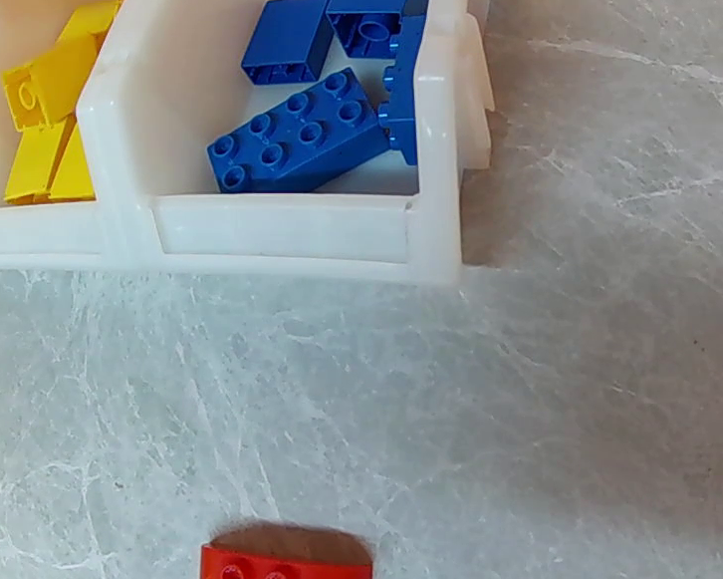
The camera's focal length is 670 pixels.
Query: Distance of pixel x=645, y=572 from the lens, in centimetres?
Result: 17.9 centimeters
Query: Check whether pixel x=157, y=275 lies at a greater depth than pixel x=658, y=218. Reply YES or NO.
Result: YES
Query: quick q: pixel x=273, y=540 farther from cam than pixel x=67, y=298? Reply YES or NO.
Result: NO
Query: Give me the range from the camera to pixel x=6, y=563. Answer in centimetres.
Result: 25.5 centimeters
